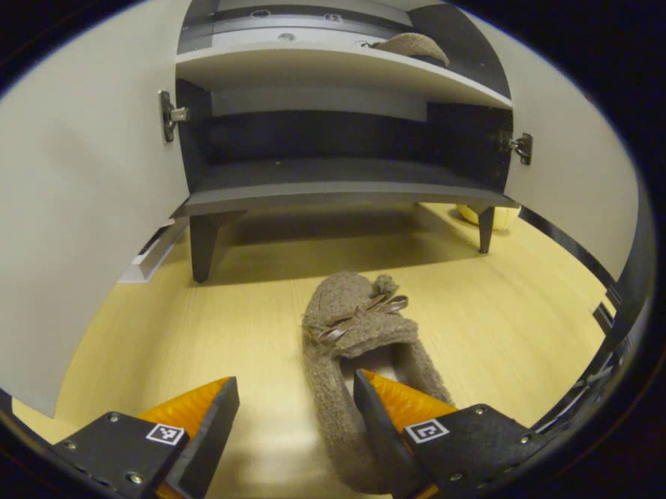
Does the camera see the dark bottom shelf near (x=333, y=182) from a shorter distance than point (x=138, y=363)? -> no
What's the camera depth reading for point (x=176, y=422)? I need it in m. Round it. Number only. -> 0.06
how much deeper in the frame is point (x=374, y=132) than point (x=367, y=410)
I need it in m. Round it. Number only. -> 0.33
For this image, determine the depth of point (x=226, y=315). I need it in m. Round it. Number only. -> 0.23
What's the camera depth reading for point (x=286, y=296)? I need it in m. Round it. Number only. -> 0.26
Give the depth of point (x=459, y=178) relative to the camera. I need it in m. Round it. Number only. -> 0.36
